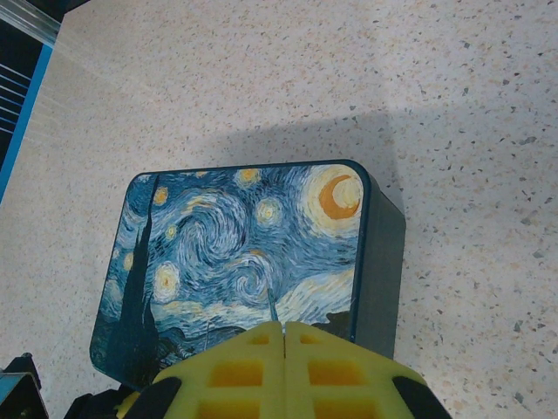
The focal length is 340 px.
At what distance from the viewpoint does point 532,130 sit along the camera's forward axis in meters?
0.180

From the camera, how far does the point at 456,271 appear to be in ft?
0.603

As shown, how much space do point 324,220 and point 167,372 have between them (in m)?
0.097

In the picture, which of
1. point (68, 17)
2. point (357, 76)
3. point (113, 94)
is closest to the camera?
point (357, 76)

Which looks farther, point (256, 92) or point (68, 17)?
point (68, 17)

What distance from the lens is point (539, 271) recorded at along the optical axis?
0.540 feet

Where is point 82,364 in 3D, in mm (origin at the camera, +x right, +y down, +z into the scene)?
(-199, 152, 339)

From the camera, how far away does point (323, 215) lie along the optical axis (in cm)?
15.0

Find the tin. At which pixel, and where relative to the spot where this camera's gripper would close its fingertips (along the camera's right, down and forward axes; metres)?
(235, 253), offset (-0.024, -0.014, 0.078)

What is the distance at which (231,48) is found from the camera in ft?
1.094

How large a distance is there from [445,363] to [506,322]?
3.7cm

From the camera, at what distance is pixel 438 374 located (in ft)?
0.580

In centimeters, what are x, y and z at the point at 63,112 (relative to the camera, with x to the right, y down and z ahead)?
(-33.1, -15.3, 51.5)

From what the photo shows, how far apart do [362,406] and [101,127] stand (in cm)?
47.4

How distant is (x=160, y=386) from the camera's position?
0.202ft

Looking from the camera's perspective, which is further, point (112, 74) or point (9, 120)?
point (9, 120)

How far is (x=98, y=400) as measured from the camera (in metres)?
0.213

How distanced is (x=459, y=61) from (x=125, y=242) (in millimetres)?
243
